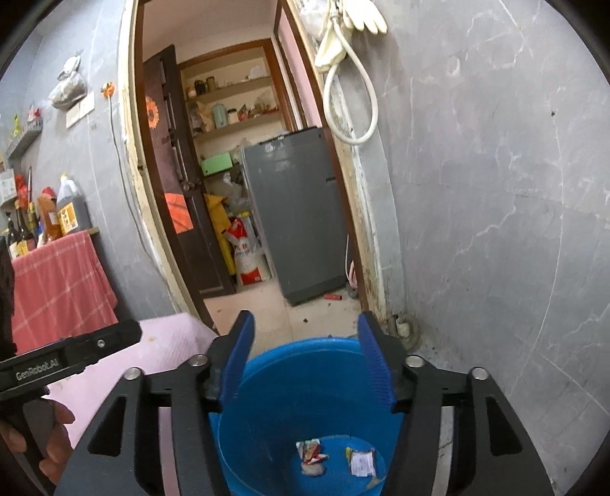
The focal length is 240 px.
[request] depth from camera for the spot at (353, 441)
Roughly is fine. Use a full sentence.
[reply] Looking through the camera, the spot at (353, 441) is about 37 cm away.
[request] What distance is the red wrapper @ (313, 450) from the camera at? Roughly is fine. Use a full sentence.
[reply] The red wrapper @ (313, 450) sits 35 cm from the camera.
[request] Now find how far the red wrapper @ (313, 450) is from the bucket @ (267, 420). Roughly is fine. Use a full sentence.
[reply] The vector from the bucket @ (267, 420) to the red wrapper @ (313, 450) has a length of 15 cm.
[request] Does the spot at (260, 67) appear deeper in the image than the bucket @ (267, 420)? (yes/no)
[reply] Yes.
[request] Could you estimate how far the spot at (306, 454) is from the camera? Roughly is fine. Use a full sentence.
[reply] The depth of the spot at (306, 454) is 35 cm.
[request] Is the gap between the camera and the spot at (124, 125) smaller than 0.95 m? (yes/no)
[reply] Yes.
